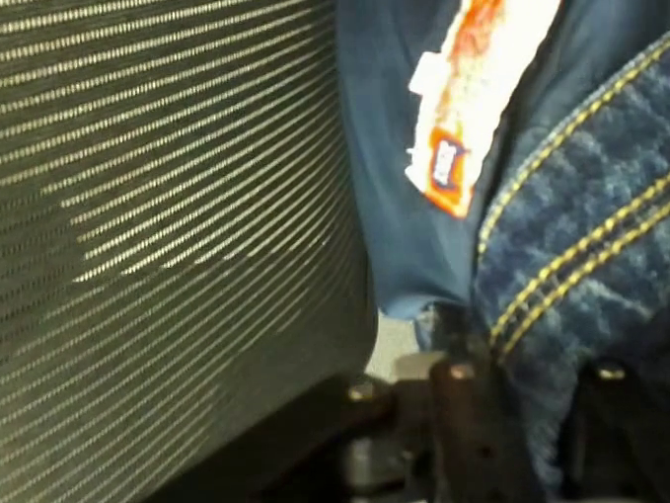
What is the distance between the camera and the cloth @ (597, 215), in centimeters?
12.3
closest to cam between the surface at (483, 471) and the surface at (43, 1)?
surface at (483, 471)
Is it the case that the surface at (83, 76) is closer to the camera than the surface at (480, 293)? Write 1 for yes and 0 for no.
0
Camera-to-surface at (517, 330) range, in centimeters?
13.0
